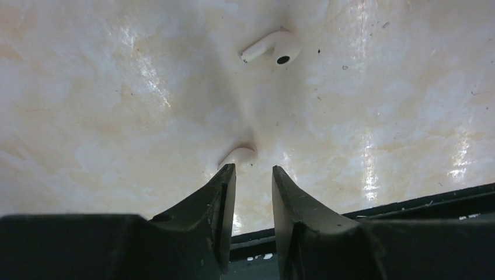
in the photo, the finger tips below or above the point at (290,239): above
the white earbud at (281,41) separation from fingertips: 7 centimeters
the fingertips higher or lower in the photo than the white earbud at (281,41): lower
